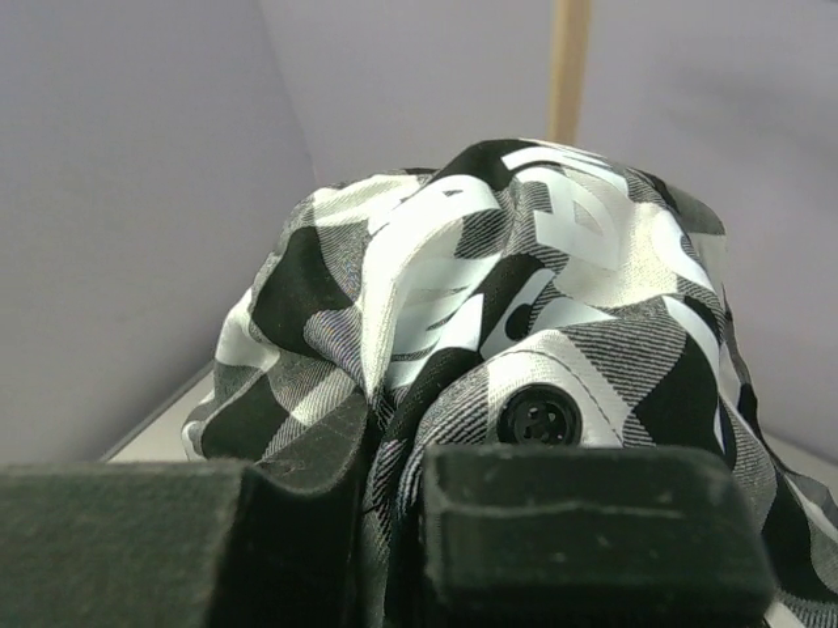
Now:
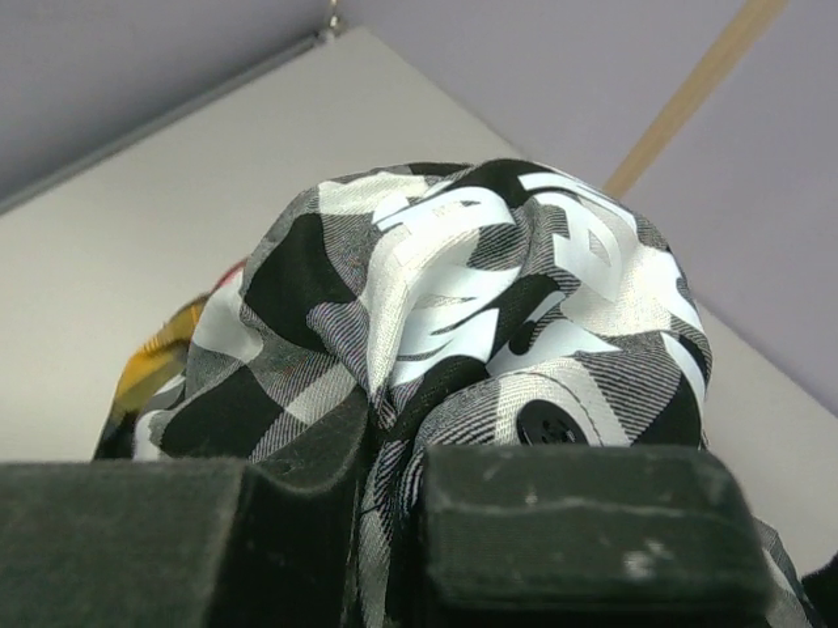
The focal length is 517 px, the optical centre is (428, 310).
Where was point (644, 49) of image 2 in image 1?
hidden
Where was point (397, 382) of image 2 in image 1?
moved
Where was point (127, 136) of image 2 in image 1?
[195, 377]
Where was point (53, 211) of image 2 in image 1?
[146, 447]
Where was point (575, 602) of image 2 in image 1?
on the gripper
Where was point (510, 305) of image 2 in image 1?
moved
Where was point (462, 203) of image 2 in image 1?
moved
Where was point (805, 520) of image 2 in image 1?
out of view
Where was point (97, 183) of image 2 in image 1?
[175, 418]
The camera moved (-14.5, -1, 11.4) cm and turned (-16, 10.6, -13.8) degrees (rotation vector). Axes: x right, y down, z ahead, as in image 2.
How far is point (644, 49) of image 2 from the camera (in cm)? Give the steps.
Match in image 1: hidden, so can't triangulate
Depth ≈ 50.9 cm
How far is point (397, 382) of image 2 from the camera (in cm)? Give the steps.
Match in image 1: it moved, so can't triangulate
Depth ≈ 10.2 cm
